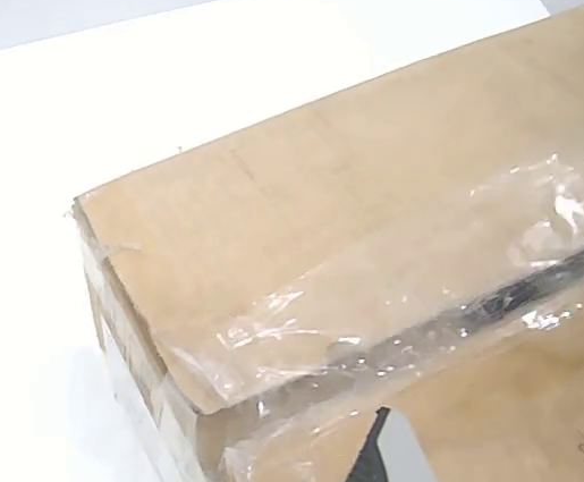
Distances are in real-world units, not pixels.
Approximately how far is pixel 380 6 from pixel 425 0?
0.147 ft

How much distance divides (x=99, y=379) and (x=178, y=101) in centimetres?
25.3

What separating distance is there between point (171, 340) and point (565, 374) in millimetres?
150

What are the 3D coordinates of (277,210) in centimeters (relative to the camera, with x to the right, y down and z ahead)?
(-0.6, -1.2, 24.6)

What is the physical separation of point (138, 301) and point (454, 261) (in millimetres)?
129

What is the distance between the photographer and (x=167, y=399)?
196mm

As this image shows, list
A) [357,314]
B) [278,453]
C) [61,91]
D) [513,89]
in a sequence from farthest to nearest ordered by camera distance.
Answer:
1. [61,91]
2. [513,89]
3. [357,314]
4. [278,453]

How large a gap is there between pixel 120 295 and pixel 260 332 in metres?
0.057

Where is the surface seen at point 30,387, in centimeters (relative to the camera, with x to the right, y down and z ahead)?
(-17.1, 9.3, 33.4)

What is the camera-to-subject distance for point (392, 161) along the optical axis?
0.901ft

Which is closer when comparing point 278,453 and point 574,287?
point 278,453

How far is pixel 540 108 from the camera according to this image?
31.1 centimetres

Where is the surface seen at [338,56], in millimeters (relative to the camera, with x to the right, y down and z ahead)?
(34, -156, 556)

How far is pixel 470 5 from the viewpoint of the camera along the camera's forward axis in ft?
2.057

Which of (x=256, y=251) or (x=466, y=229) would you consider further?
(x=466, y=229)

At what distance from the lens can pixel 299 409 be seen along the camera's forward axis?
0.663 feet

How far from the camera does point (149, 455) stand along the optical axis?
327 millimetres

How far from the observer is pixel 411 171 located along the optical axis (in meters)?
0.274

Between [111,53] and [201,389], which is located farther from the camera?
[111,53]

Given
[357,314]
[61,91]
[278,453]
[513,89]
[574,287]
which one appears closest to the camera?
[278,453]

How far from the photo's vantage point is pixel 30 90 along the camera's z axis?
465 mm

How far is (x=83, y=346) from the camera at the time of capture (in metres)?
0.360

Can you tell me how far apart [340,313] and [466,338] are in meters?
0.048
